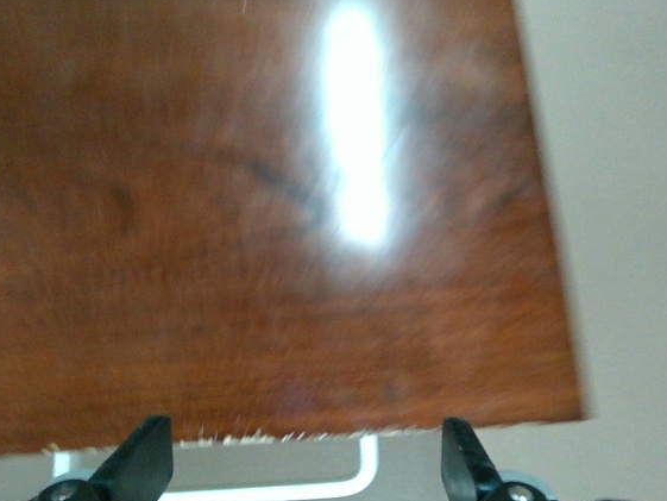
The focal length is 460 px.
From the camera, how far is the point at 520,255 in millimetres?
217

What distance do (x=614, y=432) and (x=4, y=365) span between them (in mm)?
453

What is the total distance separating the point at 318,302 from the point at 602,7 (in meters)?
0.54

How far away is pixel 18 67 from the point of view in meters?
0.23

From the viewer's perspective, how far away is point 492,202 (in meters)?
0.22

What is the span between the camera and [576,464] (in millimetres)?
388

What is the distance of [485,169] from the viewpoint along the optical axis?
0.23 metres

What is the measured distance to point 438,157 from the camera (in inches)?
8.98

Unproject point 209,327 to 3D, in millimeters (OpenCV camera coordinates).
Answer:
(-54, 34, 201)

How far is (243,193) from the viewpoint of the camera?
0.22 m

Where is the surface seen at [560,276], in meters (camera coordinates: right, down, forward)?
(0.107, 0.012, 0.215)

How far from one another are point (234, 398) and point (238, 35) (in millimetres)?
181

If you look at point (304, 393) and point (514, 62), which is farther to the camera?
point (514, 62)

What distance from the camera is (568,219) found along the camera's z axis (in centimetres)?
45.1

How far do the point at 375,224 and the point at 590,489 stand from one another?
339mm

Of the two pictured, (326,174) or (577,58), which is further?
(577,58)

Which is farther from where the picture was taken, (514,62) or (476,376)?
(514,62)

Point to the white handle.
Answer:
(309, 490)
